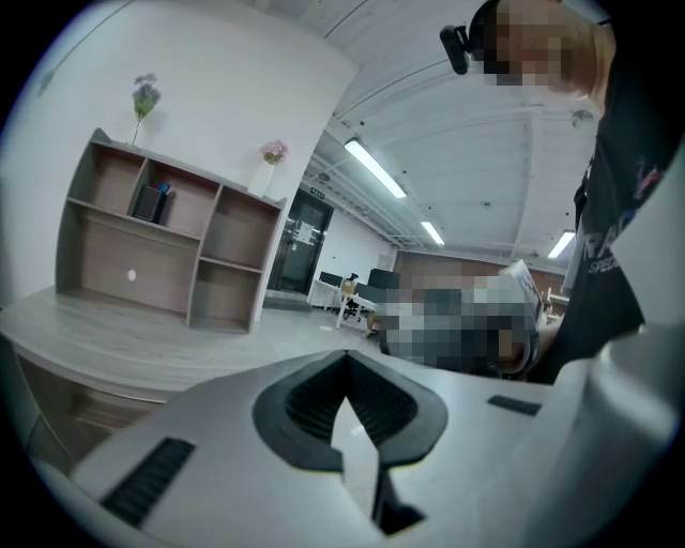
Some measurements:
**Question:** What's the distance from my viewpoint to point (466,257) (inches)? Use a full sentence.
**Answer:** From the lens, point (466,257) is about 138.8 in away.

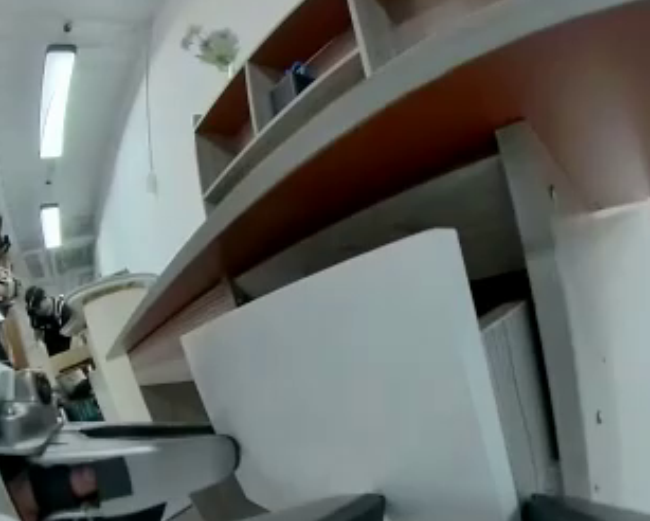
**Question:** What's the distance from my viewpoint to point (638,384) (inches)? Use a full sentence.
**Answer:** From the lens, point (638,384) is about 9.8 in away.

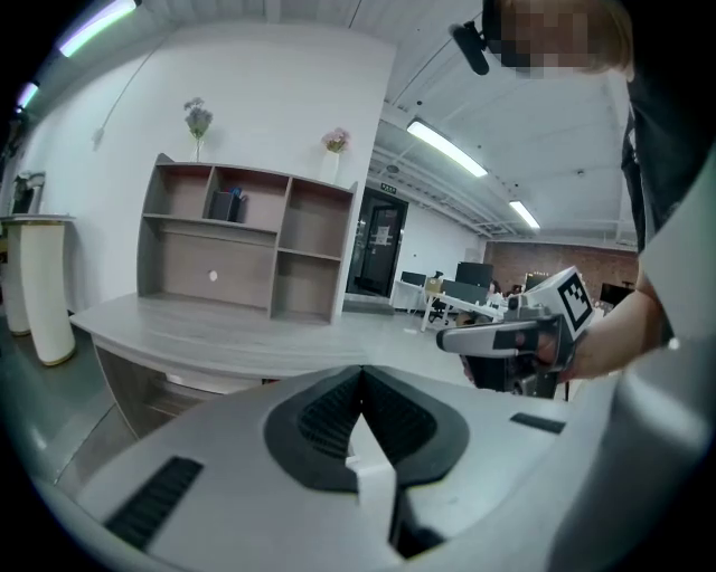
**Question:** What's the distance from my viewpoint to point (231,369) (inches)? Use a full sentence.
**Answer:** From the lens, point (231,369) is about 9.7 in away.

